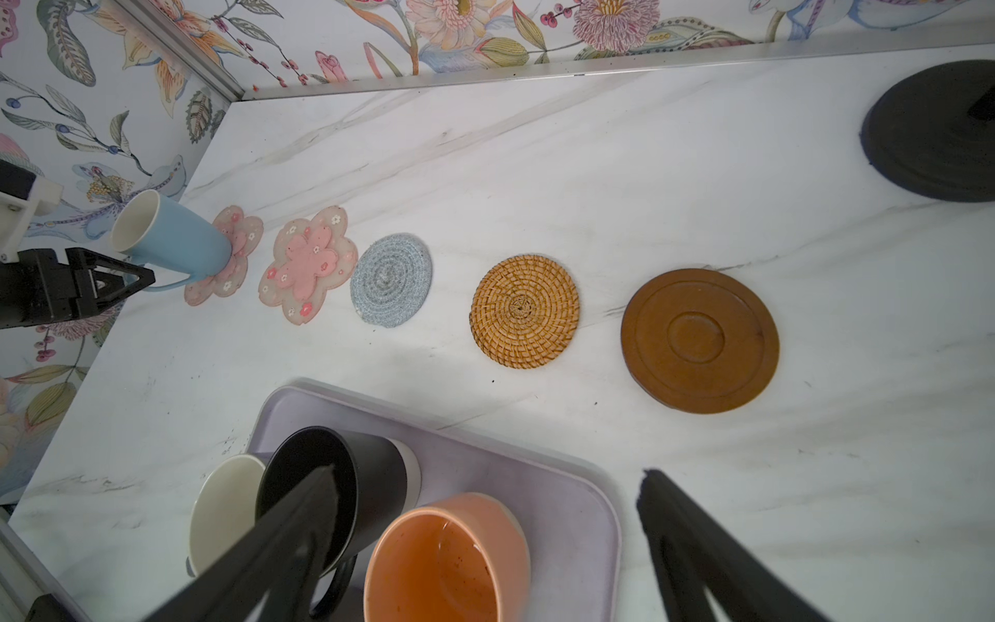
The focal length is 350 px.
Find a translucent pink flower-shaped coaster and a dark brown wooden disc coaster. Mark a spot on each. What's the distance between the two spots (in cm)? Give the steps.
Translucent pink flower-shaped coaster: at (238, 252), depth ≈ 51.5 cm
Dark brown wooden disc coaster: at (700, 341), depth ≈ 27.6 cm
Gap in the image plane ≈ 54.5 cm
Depth gap = 51.5 - 27.6 = 23.9 cm
Distance = √(gap in the image plane² + depth gap²) = √(54.5² + 23.9²) = 59.5 cm
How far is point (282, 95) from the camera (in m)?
0.670
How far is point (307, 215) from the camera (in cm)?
49.1
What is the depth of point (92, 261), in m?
0.356
